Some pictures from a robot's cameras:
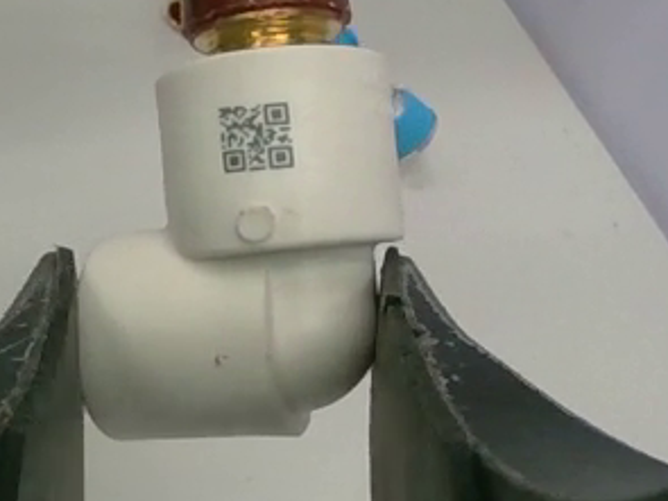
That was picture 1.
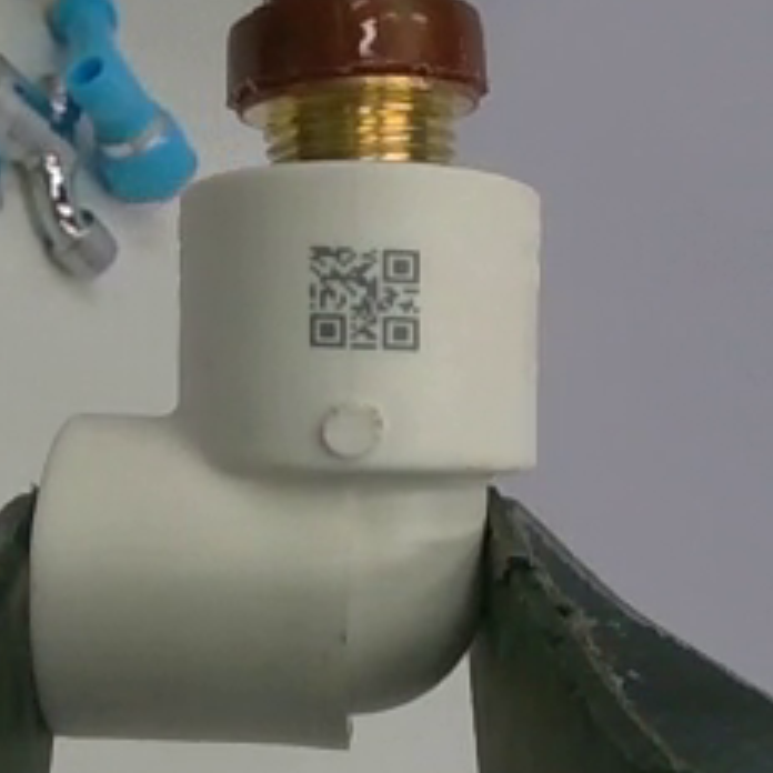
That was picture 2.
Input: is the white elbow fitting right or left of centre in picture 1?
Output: Left
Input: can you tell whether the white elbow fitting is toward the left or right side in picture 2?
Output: Left
